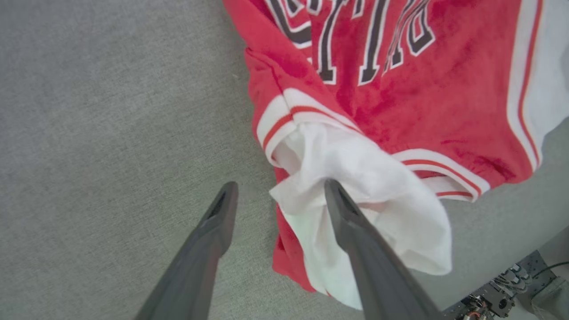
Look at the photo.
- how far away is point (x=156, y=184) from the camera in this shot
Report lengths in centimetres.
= 16
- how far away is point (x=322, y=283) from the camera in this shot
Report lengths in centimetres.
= 12
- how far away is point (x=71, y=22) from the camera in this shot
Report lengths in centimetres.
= 16
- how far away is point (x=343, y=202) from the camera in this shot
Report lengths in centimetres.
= 9
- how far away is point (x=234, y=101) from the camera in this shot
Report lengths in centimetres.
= 16
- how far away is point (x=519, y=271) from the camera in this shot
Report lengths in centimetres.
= 22
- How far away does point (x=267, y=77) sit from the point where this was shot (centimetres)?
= 11
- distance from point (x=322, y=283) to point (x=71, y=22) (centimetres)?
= 26
